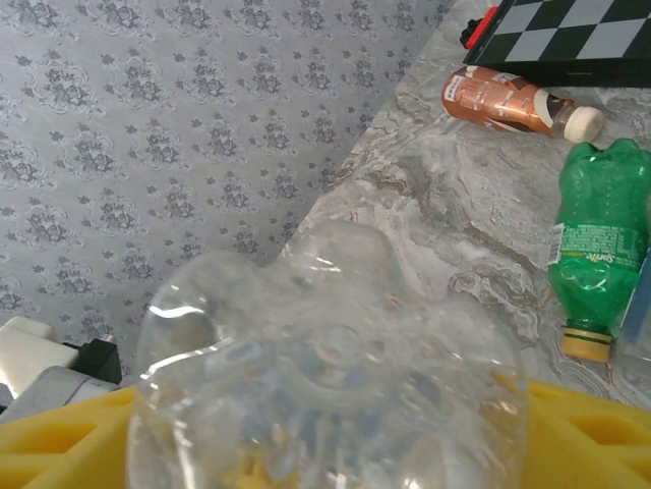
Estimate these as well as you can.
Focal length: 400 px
1. To approach the green bottle at (600, 233) from the side away from the orange-brown bottle at (486, 97), do I come in from the left or right, in the camera view?
right
2. If the green bottle at (600, 233) slid steadily leftward across the picture while the orange-brown bottle at (486, 97) stayed put, would their side-to-side gap shrink at first?
yes
3. If the left and right halves of the photo were swapped, would the part of the checkerboard at (584, 43) end up in the left half?
yes
4. Suppose a cable pulls the green bottle at (600, 233) and the orange-brown bottle at (486, 97) toward the lens at the same speed. Does the green bottle at (600, 233) arrive first?
yes
